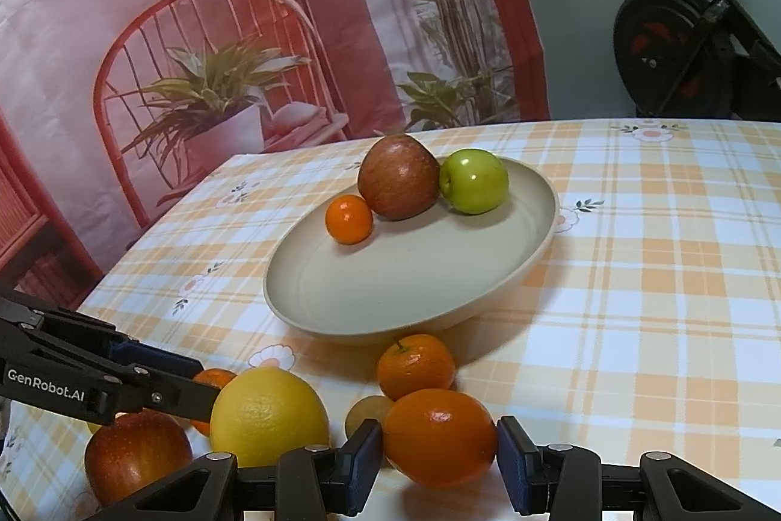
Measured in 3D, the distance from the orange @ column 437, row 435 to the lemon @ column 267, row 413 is 8.1 centimeters.
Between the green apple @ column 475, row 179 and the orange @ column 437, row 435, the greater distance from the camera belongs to the green apple.
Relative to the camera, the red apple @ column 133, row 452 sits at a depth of 17.0 centimeters.
